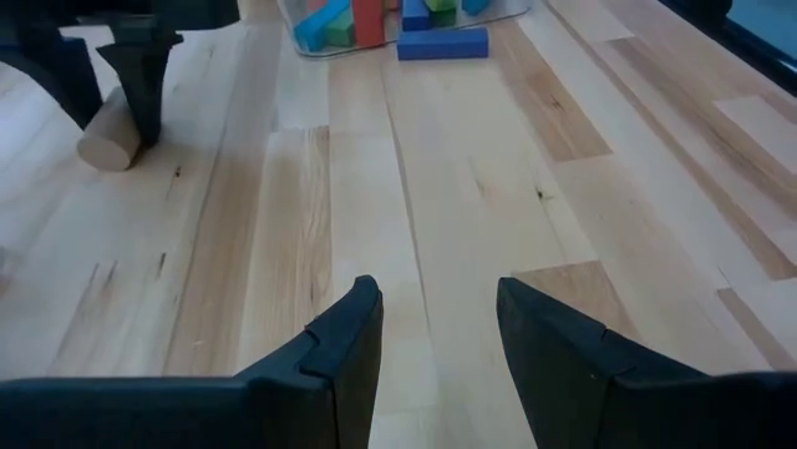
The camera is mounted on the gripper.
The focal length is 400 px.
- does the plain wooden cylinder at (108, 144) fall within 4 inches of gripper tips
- No
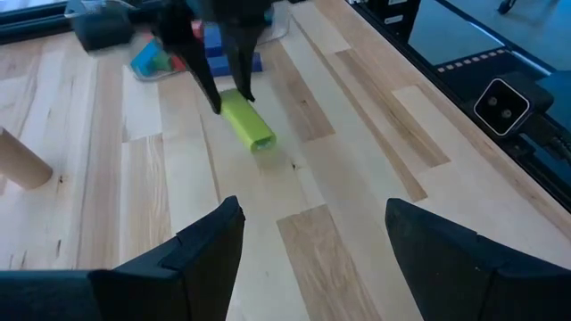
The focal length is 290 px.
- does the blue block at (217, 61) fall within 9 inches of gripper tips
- No
